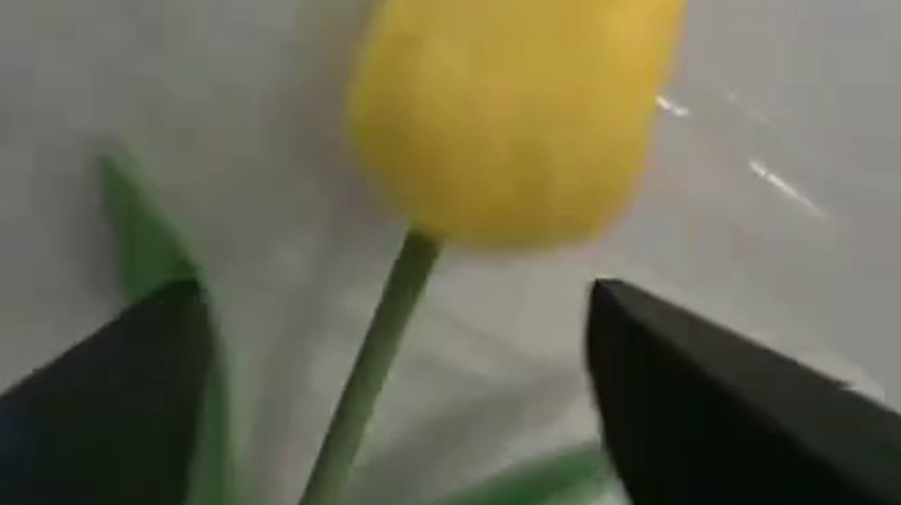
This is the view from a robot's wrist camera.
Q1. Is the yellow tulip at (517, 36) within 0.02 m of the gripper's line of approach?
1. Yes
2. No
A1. 2

